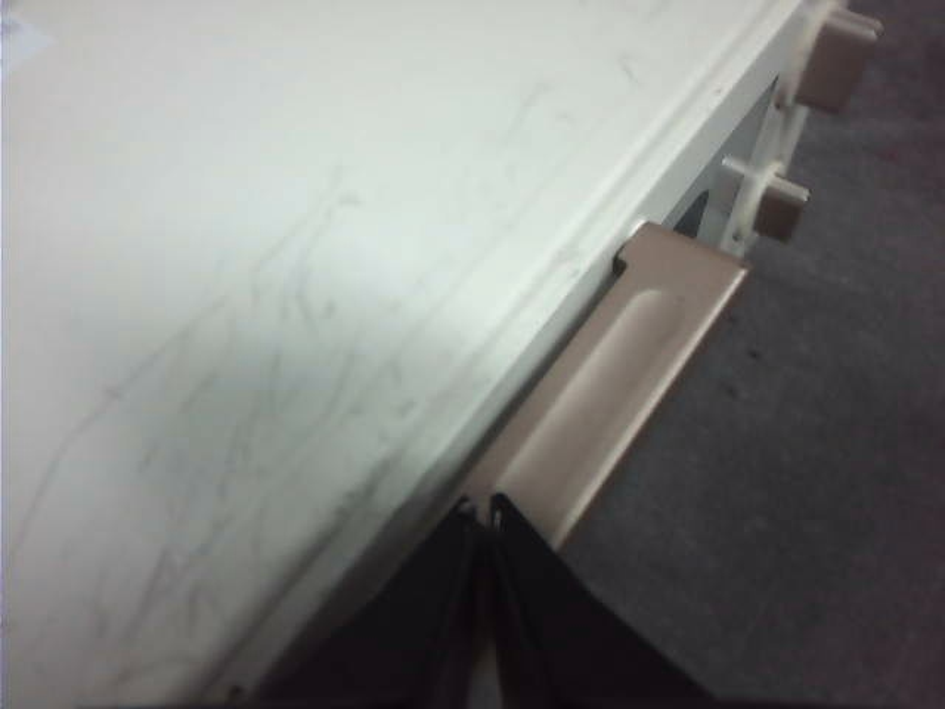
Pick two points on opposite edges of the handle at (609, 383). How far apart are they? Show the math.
Real span ~ 2.2 cm
Opposite edges: (562, 351), (651, 412)
Span in the image = sqrt((651 - 562)**2 + (412 - 351)**2) = 108 px
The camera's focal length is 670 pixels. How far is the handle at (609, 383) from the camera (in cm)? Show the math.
Distance = focal length * real span / span in the image = 670 * 2.2 / 108 = 13.6 cm
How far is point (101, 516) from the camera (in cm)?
12.6
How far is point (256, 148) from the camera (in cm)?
16.7
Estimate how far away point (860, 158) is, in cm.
39.6
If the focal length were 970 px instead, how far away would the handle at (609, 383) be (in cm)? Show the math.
Distance = focal length * real span / span in the image = 970 * 2.2 / 108 = 19.8 cm
